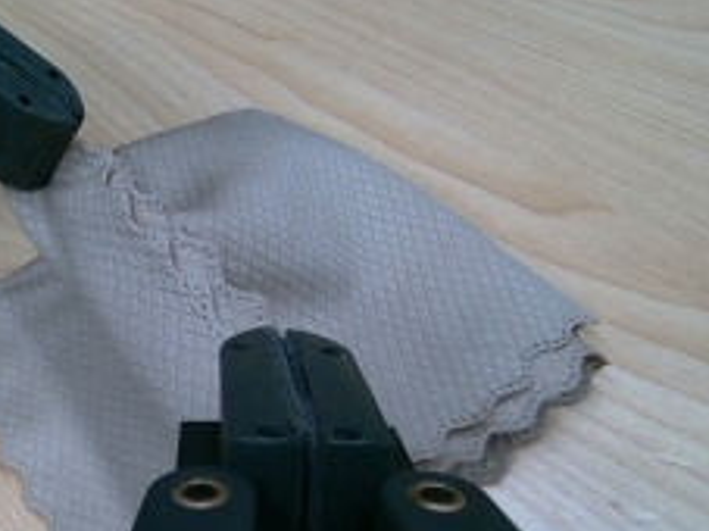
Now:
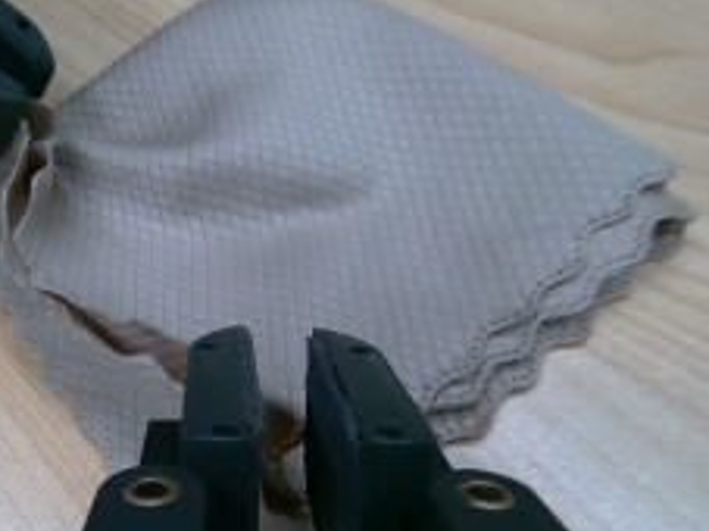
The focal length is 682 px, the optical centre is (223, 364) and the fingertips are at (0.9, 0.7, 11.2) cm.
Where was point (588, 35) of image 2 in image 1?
[517, 185]
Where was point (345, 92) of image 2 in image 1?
[326, 200]
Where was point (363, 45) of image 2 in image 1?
[343, 168]
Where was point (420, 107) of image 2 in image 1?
[388, 231]
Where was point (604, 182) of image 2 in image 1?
[543, 315]
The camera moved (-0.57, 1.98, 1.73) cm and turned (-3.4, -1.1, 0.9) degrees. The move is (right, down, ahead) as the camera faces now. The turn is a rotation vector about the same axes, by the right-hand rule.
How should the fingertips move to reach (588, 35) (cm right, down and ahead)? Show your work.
Same point in image 1: (517, 185)
Lens distortion: small
With the camera's turn undone = (517, 185) rotated by (3.4, 1.1, -0.9) degrees = (535, 134)
Parallax in y = 134 − 35 = 99 px
Pixels from centre = 134 − 364 = -230 px
Depth = (focal length × move down − pixels from centre × move ahead) / parallax = (682 × 1.98 − (-230) × 1.73) / 99 = (1350.36 − (-397.9)) / 99 = 1748.26 / 99 = 17.7 cm
Right of the camera = (x − centre x) × depth / focal length = (588 − 223) × 17.7 / 682 = 9.5 cm
Down from the camera = (y − centre y) × depth / focal length = (35 − 364) × 17.7 / 682 = -8.5 cm
From the fingertips = (right, down, depth) − fingertips = (9.5, -8.5, 17.7) − (0.9, 0.7, 11.2) = (8.6, -9.2, 6.5) cm
Between the fingers? no
